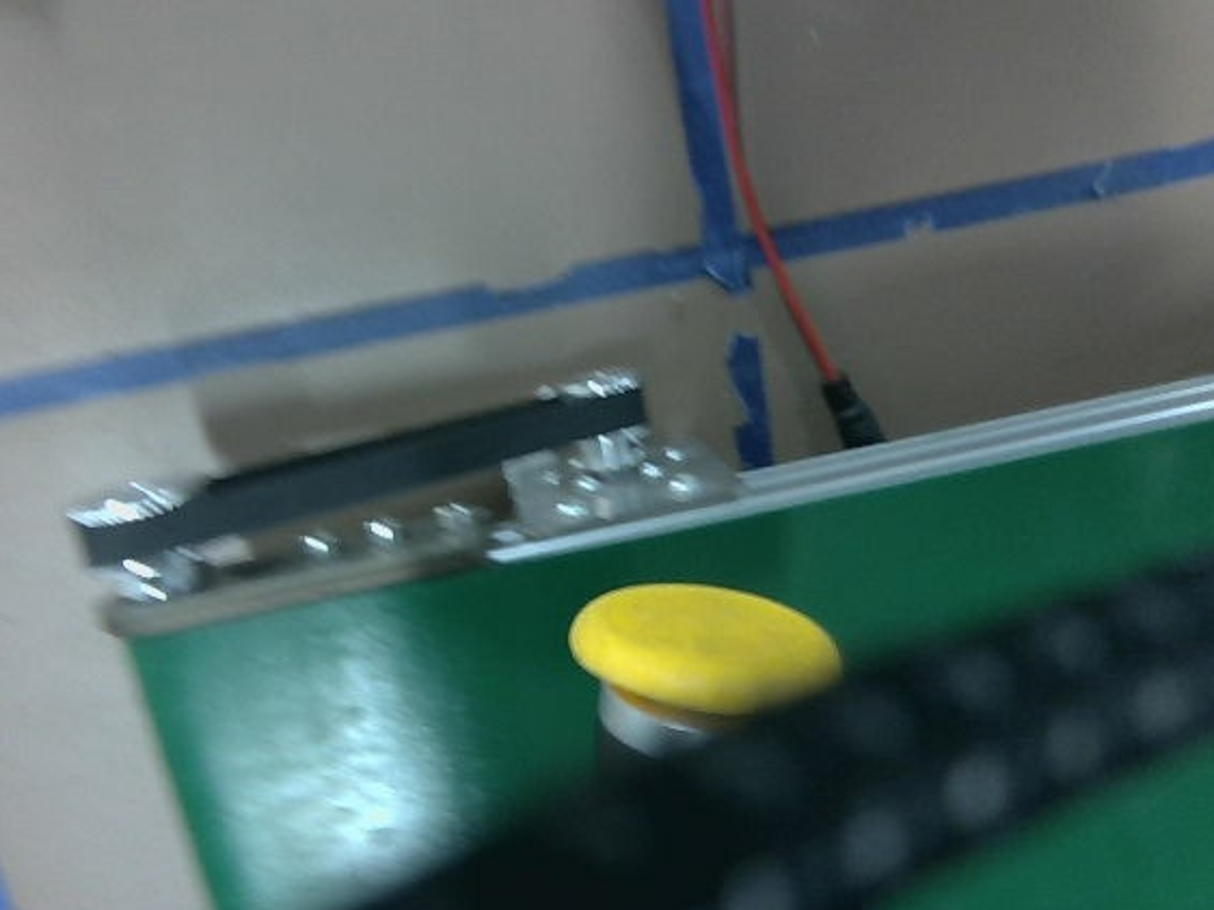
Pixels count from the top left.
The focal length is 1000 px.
Operator: Set the gripper width for the yellow button: how wide is it?
Robot: 36 millimeters wide.
